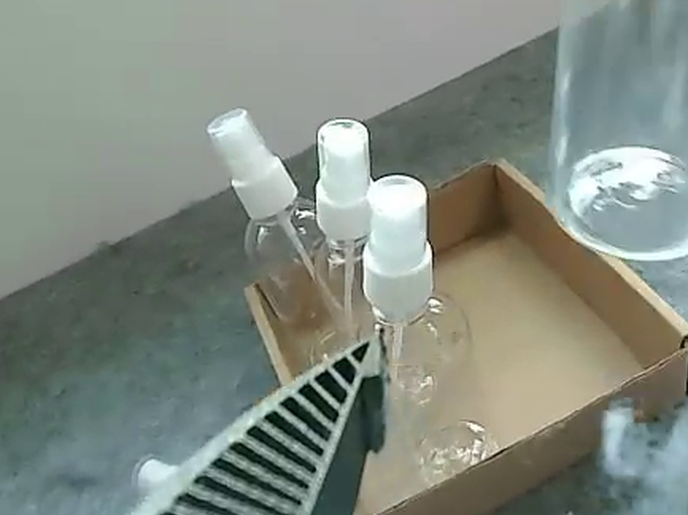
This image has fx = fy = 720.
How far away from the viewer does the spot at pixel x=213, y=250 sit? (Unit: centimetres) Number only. 46.9
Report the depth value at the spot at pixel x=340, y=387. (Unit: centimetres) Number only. 11.9
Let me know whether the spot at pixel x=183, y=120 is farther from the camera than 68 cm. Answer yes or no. No
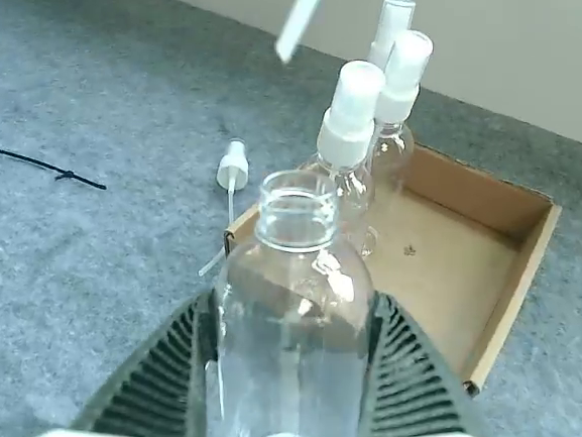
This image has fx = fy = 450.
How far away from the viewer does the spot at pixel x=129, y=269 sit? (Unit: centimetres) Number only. 28.4
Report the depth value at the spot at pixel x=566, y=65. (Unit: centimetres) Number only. 39.1
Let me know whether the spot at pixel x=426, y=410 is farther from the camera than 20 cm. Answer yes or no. No
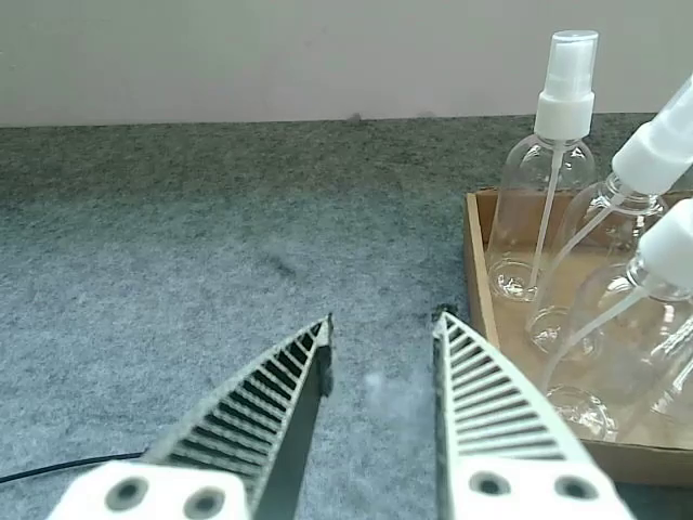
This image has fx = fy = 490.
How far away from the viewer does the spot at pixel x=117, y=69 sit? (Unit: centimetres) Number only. 42.4
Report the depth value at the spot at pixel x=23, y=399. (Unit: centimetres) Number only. 25.4
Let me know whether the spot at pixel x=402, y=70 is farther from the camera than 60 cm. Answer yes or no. No
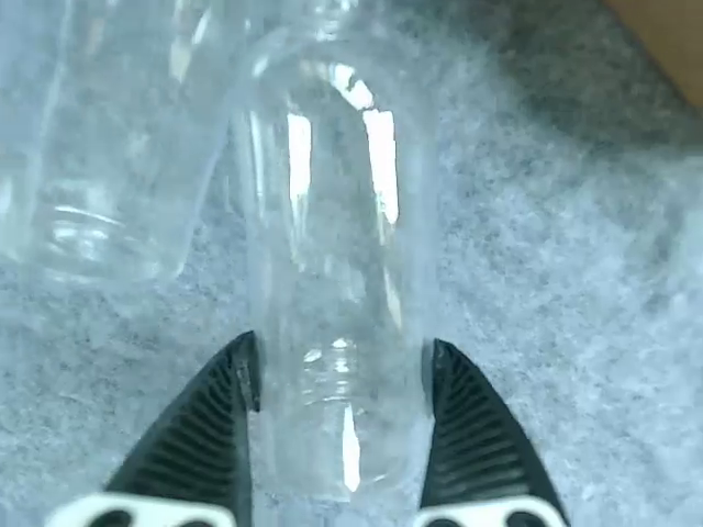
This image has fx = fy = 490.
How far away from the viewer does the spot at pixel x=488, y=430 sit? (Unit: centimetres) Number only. 9.4
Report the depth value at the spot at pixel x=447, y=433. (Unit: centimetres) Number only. 9.6
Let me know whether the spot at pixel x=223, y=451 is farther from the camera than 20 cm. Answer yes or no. No
